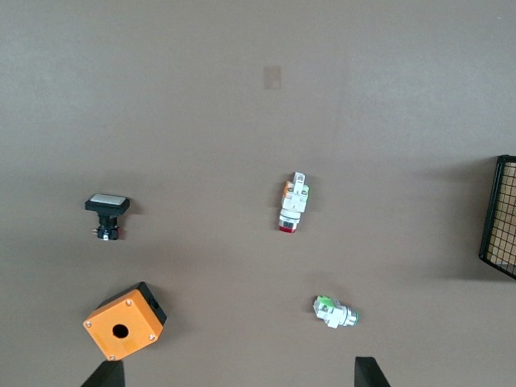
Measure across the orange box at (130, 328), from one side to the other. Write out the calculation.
Physical size ≈ 7.8 cm
Edges: (111, 299), (142, 347)
Apparent size = √((142 − 111)² + (347 − 299)²) = 57 px
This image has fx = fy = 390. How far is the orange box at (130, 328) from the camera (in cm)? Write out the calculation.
Distance = focal length × physical size / apparent size = 390 × 7.8 / 57 = 53.4 cm
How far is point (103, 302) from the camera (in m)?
0.583
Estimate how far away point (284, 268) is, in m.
0.579
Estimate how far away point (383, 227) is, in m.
0.569
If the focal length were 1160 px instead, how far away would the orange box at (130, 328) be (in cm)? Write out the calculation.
Distance = focal length × physical size / apparent size = 1160 × 7.8 / 57 = 158.7 cm
